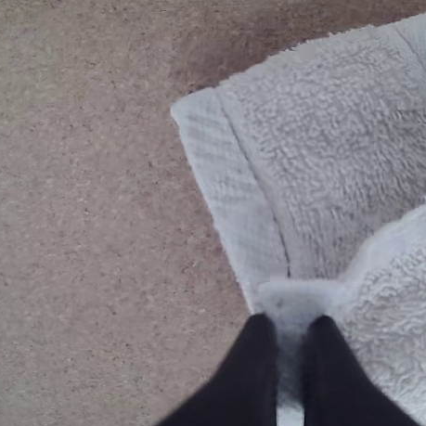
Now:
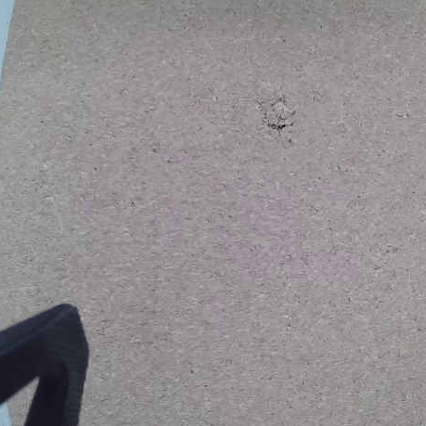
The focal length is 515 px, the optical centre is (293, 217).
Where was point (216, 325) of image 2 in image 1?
[14, 225]
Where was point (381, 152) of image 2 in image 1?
out of view
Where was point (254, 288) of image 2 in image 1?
[41, 173]
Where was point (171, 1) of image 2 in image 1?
out of view
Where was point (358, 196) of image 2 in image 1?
[141, 32]
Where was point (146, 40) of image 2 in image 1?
out of view
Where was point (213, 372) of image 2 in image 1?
[25, 281]
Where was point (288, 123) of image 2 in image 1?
out of view
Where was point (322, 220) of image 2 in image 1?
[100, 73]
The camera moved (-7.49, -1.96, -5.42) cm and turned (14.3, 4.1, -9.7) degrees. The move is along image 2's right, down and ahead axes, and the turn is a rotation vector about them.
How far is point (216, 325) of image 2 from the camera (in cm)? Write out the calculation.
In image 1: (14, 225)
Lens distortion: too large to triangulate
Depth: about 19.0 cm
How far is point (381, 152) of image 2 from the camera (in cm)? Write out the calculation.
In image 1: out of view, so can't triangulate
Depth: about 20.4 cm
